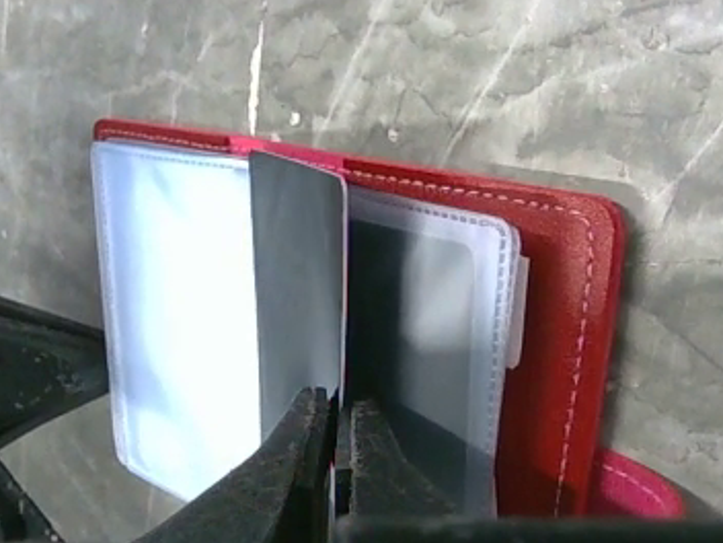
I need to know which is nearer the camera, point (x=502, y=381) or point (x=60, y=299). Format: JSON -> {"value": "point (x=502, y=381)"}
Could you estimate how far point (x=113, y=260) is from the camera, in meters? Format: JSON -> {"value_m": 0.215}
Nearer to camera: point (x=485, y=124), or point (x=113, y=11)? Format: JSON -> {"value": "point (x=485, y=124)"}
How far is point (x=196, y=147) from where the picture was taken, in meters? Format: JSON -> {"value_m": 0.197}
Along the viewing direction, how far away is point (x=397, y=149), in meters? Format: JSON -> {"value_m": 0.153}
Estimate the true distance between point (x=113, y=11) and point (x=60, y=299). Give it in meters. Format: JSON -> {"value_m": 0.106}
